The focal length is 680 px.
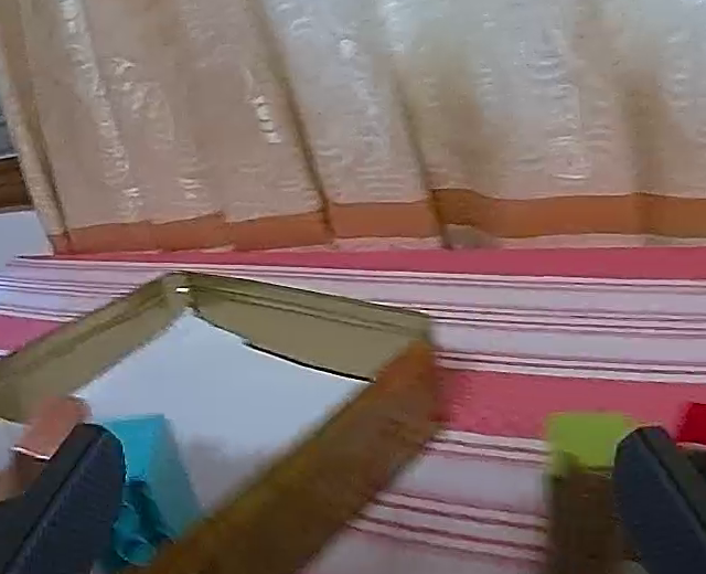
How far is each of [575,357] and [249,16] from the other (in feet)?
1.121

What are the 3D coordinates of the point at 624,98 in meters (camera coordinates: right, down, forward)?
(0.187, -0.127, 0.426)

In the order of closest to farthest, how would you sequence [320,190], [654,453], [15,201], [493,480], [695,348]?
1. [654,453]
2. [493,480]
3. [695,348]
4. [320,190]
5. [15,201]

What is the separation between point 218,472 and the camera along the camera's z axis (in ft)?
0.969

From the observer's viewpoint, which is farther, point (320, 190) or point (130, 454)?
point (320, 190)

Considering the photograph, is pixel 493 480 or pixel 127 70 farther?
pixel 127 70

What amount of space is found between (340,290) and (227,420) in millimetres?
168

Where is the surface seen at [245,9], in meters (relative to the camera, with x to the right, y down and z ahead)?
(-0.083, -0.209, 0.480)

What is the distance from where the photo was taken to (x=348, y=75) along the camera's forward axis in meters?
0.475

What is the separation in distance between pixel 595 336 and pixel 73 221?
0.530 metres

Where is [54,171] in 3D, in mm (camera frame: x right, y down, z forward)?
(-307, -115, 642)

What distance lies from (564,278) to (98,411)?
30.0cm

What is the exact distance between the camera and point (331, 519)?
24.8cm

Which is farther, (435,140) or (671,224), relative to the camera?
(435,140)

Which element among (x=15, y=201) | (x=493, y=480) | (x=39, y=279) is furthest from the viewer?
(x=15, y=201)

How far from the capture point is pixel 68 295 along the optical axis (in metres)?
0.559

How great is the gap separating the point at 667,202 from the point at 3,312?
55.3 centimetres

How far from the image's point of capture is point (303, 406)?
13.24 inches

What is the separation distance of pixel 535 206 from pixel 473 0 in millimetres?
154

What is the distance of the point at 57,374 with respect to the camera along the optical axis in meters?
0.361

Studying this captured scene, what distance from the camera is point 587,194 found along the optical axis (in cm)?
45.7

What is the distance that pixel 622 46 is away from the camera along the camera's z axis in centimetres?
41.3

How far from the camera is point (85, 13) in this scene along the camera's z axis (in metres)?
0.523
